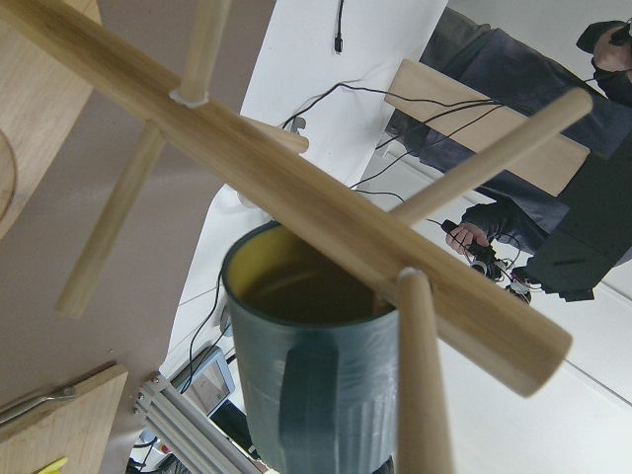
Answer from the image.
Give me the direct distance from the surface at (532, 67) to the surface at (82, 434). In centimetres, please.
133.2 centimetres
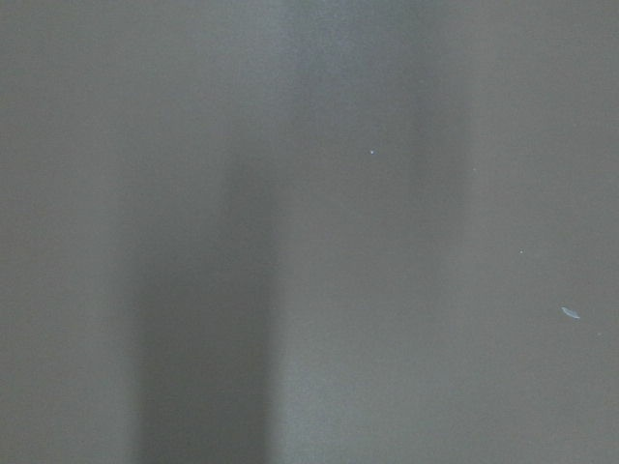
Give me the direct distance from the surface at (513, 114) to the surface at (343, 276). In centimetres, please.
16.3 centimetres
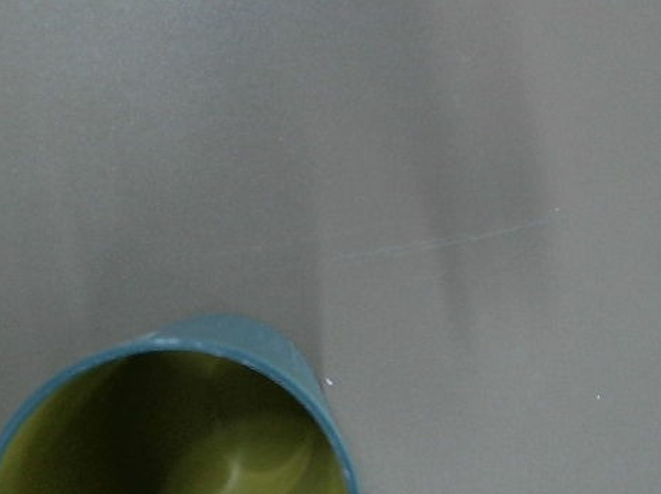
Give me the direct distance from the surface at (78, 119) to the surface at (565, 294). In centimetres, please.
18.7 centimetres
